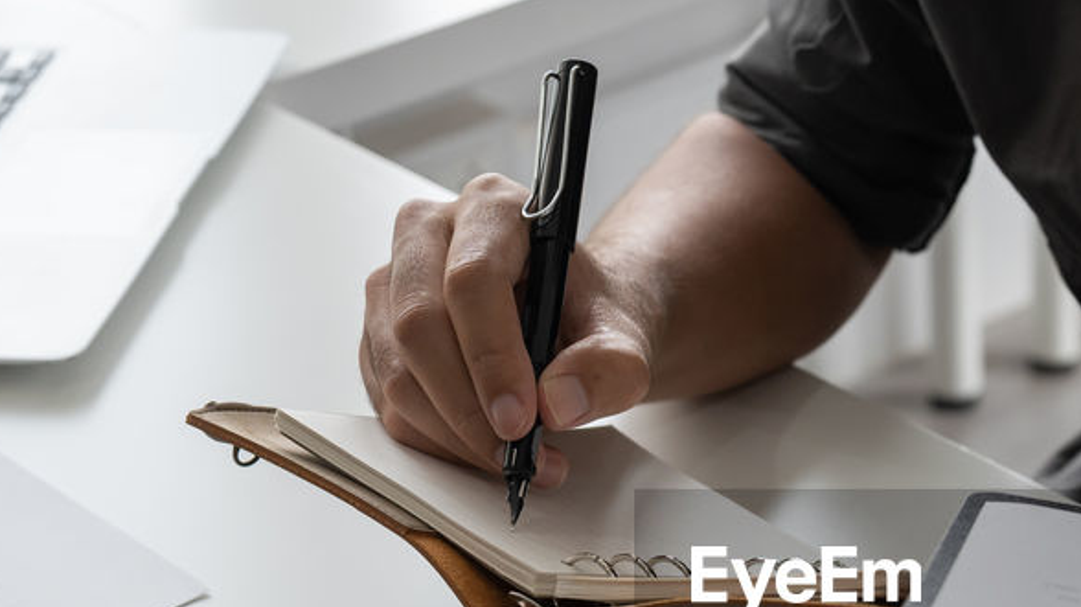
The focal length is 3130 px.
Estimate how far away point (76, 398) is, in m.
0.99
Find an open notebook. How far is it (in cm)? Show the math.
Position in the image: (625, 523)
Endpoints: (188, 418), (929, 552)
Size in pixels = √((929 - 188)² + (552 - 418)²) = 753 px
True size ≈ 20.5 cm
Distance = focal length · true size / size in pixels = 3130 · 20.5 / 753 = 85.2 cm
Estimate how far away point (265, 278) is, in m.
1.06
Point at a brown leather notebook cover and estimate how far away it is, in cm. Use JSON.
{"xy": [464, 571], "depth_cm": 80.4}
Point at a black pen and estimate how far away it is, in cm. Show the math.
Position in the image: (548, 241)
Endpoints: (515, 519), (572, 61)
Size in pixels = √((572 - 515)² + (519 - 61)²) = 462 px
True size ≈ 13.2 cm
Distance = focal length · true size / size in pixels = 3130 · 13.2 / 462 = 89.4 cm
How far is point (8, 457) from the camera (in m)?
0.96
